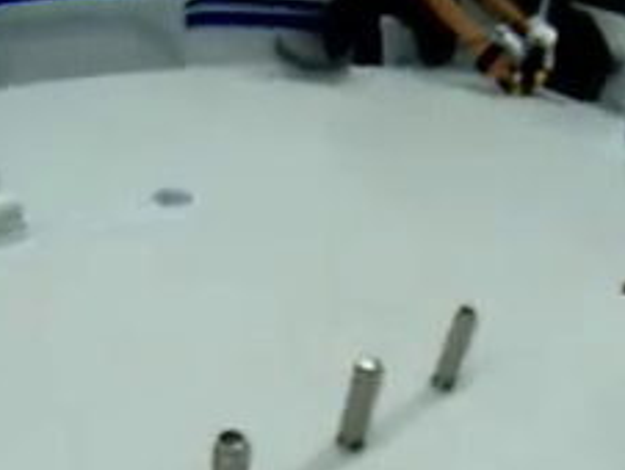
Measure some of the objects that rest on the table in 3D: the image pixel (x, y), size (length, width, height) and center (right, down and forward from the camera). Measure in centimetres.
1. silver metal cylinder: [366, 377]; [1.4, 0.6, 5.3]; [2.3, 8.9, 28.7] cm

